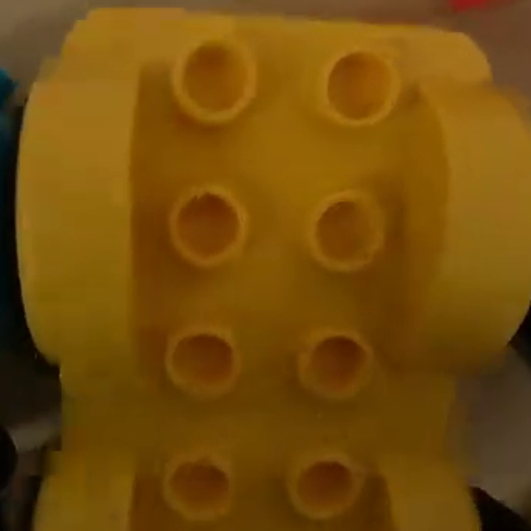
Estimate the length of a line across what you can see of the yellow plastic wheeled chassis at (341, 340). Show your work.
True size ≈ 5.4 cm
Edge pixels: (34, 340), (508, 340)
Size in pixels = 508 - 34 = 474 px
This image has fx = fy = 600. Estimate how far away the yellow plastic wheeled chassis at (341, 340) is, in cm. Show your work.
Distance = focal length × true size / size in pixels = 600 × 5.4 / 474 = 6.8 cm
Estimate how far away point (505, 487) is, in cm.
10.6
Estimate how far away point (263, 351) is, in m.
0.072
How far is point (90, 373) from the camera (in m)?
0.069
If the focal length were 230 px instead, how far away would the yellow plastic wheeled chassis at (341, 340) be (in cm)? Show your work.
Distance = focal length × true size / size in pixels = 230 × 5.4 / 474 = 2.6 cm
